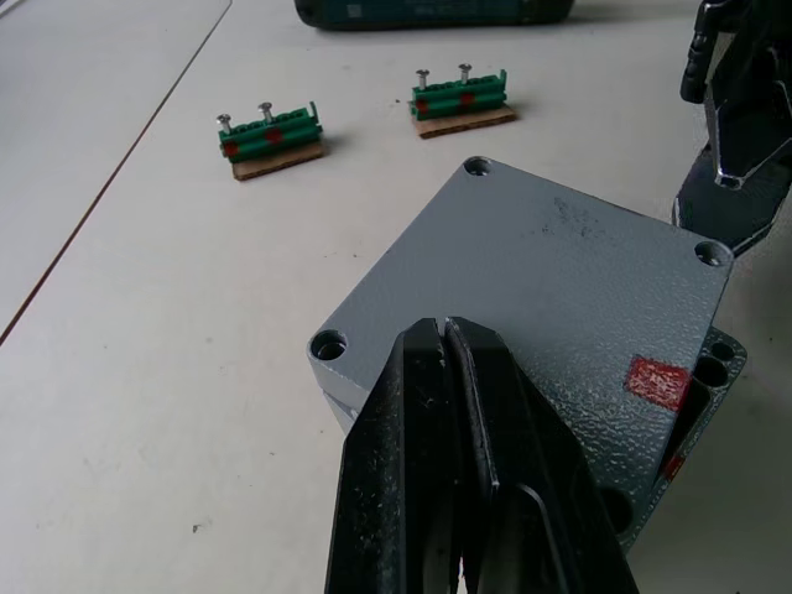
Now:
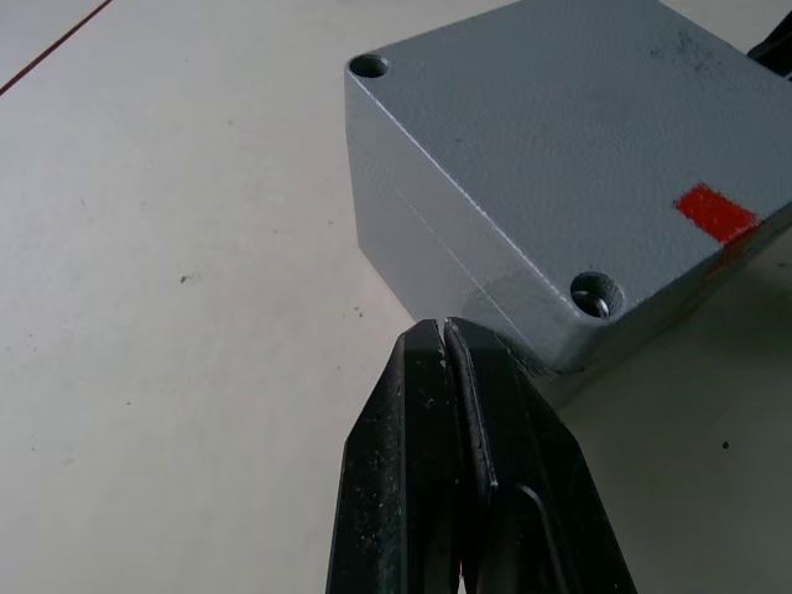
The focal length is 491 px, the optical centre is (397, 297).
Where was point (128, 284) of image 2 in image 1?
[145, 547]
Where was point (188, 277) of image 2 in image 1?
[200, 526]
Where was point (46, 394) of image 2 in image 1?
out of view
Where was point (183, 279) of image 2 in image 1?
[195, 527]
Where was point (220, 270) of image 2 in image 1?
[230, 512]
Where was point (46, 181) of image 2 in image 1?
[47, 445]
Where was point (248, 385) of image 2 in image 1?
out of view
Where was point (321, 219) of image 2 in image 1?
[314, 433]
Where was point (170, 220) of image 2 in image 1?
[172, 465]
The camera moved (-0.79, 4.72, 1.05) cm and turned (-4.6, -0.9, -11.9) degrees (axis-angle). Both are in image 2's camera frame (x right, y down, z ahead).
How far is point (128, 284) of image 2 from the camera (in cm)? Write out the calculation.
In image 1: (145, 547)
Lens distortion: small
Corrected for the turn = (145, 547) rotated by (4.6, 0.9, 11.9) degrees = (122, 444)
Parallax in y = 444 - 284 = 160 px
Pixels from centre = 444 - 297 = 147 px
Depth = (focal length * move down - pixels from centre * move ahead) / parallax = (491 * 4.72 - 147 * 1.05) / 160 = (2317.52 - 154.35) / 160 = 2163.17 / 160 = 13.5 cm
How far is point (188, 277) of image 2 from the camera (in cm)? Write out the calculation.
In image 1: (200, 526)
Lens distortion: small
Corrected for the turn = (200, 526) rotated by (4.6, 0.9, 11.9) degrees = (177, 436)
Parallax in y = 436 - 277 = 159 px
Pixels from centre = 436 - 297 = 139 px
Depth = (focal length * move down - pixels from centre * move ahead) / parallax = (491 * 4.72 - 139 * 1.05) / 159 = (2317.52 - 145.95) / 159 = 2171.57 / 159 = 13.7 cm
